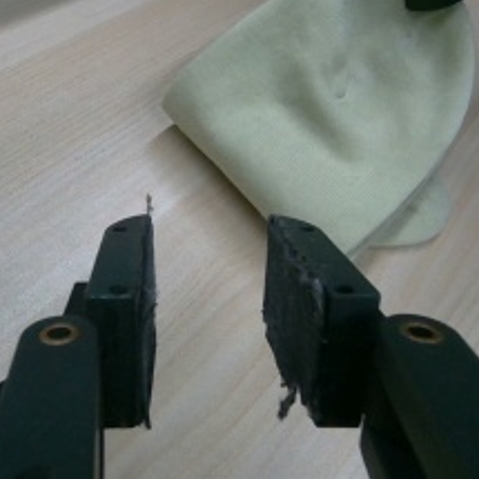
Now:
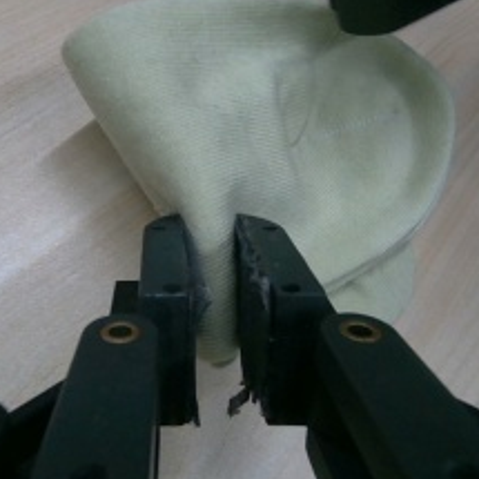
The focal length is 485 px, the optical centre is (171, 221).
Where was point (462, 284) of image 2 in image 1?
out of view
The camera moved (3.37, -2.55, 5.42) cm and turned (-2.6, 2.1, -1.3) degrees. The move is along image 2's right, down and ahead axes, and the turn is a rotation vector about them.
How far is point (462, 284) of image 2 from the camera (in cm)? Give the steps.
In image 1: out of view, so can't triangulate
Estimated depth ≈ 15.0 cm
